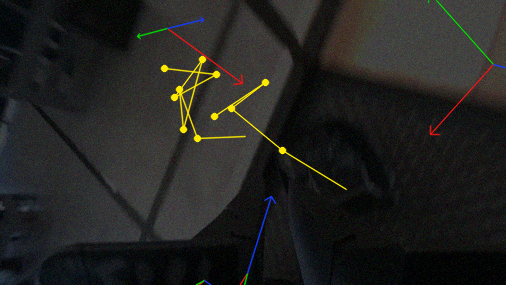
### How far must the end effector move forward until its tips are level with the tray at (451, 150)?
around 8.2 cm

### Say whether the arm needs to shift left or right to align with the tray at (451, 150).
right

